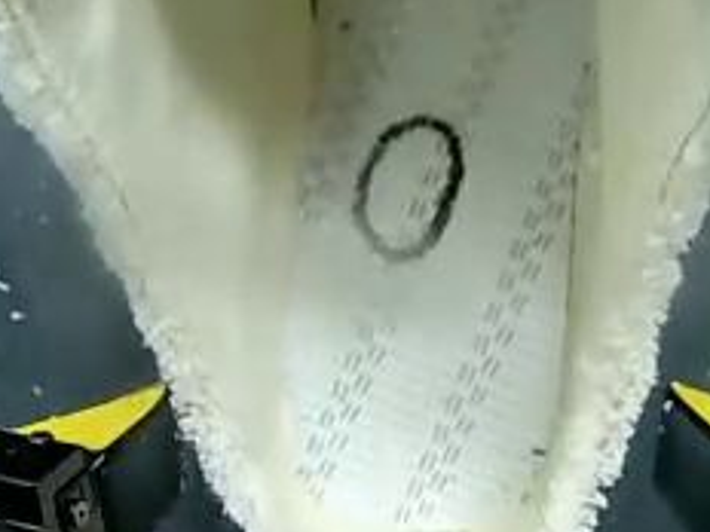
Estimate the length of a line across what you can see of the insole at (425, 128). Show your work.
True size ~ 6.0 cm
Edges: (312, 124), (575, 135)
Apparent size = sqrt((575 - 312)**2 + (135 - 124)**2) = 263 px
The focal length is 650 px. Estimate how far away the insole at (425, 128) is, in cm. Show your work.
Depth = focal length * true size / apparent size = 650 * 6.0 / 263 = 14.8 cm
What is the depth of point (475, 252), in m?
0.142
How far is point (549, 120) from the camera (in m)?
0.145
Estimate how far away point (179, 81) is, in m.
0.095
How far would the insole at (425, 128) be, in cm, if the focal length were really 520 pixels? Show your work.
Depth = focal length * true size / apparent size = 520 * 6.0 / 263 = 11.9 cm
